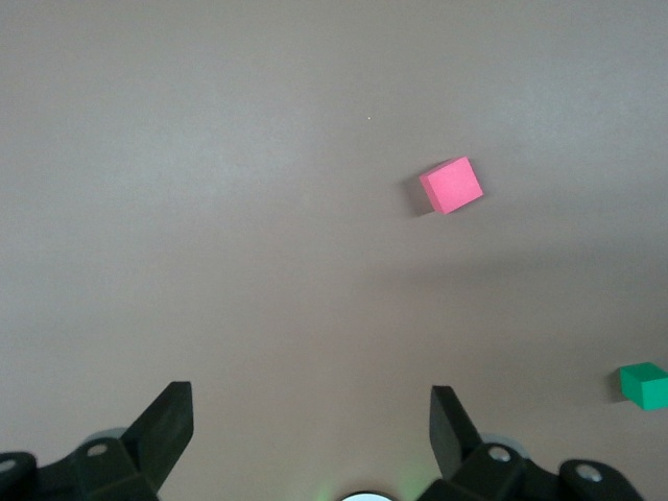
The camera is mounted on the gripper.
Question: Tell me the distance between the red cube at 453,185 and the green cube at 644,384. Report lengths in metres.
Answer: about 0.436 metres

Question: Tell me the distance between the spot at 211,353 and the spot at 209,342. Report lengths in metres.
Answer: about 0.019 metres

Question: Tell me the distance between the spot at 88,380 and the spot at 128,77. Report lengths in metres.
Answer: about 0.500 metres

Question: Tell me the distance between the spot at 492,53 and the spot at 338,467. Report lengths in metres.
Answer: about 0.710 metres

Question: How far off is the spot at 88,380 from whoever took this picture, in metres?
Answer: about 0.686 metres

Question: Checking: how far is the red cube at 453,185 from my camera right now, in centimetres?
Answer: about 55.5 centimetres

